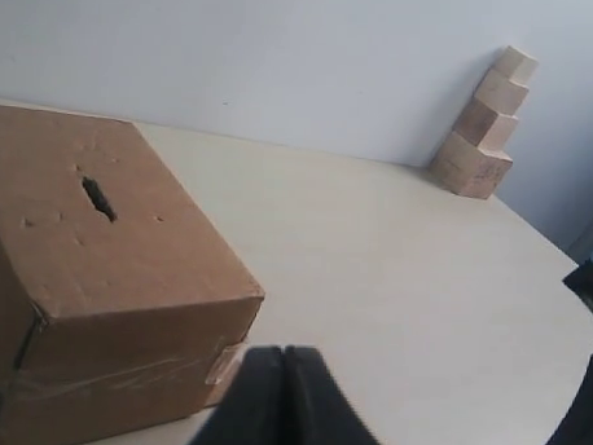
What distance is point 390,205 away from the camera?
2.828 ft

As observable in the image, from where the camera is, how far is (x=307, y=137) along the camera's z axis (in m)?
0.890

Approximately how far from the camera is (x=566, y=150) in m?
1.272

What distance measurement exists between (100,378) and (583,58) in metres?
1.030

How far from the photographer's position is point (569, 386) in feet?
2.167

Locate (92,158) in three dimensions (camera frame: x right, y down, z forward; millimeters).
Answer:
(-129, -41, 402)

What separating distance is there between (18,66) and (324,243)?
356mm

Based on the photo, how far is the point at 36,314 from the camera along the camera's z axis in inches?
10.76

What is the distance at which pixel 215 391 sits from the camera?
42.5cm

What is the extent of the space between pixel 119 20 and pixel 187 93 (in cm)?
12.2

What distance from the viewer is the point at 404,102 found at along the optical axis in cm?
94.6

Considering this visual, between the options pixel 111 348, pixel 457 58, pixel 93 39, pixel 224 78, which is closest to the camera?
pixel 111 348

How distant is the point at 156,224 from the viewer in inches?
14.59

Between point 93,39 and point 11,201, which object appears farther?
point 93,39

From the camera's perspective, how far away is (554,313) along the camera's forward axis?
31.50 inches

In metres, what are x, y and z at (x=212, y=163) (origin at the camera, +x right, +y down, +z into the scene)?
(-0.095, -0.067, 0.724)

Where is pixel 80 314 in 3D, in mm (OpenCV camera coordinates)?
(-96, 41, 284)

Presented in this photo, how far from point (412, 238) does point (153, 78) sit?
36.6 centimetres

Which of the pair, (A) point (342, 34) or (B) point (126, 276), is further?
(A) point (342, 34)

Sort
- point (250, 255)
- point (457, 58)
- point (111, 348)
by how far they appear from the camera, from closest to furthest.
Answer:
point (111, 348) → point (250, 255) → point (457, 58)

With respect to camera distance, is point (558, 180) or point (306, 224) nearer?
point (306, 224)

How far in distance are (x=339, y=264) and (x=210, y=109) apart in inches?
10.39

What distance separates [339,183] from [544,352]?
1.055ft
